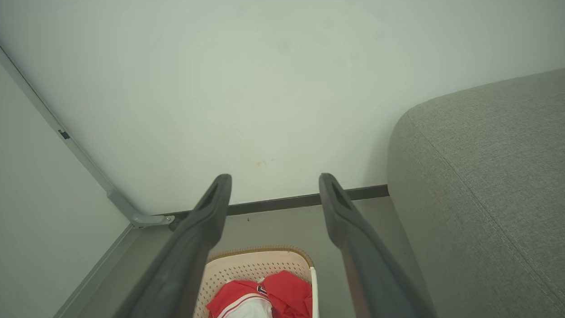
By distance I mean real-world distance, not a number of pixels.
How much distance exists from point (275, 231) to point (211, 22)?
601 mm

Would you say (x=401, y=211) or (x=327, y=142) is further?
(x=327, y=142)

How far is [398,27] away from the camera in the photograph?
0.464m

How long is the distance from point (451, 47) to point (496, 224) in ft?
1.349

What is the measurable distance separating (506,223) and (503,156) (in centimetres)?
9.5

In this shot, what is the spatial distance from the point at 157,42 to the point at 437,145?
65.0cm

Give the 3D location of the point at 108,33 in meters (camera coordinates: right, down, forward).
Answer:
(-0.440, -0.317, 0.561)

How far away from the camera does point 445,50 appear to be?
1.542ft

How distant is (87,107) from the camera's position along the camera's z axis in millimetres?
690

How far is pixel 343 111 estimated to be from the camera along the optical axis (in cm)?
58.0

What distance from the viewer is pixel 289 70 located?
548 millimetres

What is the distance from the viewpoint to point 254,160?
0.706 m

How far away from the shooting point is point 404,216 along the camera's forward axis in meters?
0.450

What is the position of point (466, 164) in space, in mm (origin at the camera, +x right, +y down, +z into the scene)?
(247, 8, 288)

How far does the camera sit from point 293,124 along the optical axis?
621 mm

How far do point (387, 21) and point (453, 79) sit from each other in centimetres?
20.1

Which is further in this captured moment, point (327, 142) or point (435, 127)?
point (327, 142)

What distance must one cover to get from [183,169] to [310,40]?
571 millimetres

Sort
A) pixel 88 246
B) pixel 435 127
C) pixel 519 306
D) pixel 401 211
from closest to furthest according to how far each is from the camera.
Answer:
1. pixel 519 306
2. pixel 435 127
3. pixel 401 211
4. pixel 88 246

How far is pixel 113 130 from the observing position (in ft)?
2.375

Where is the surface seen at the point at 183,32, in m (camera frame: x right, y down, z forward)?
(-0.233, -0.298, 0.538)

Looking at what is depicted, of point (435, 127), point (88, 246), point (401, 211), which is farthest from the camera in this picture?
point (88, 246)

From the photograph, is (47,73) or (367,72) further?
(47,73)
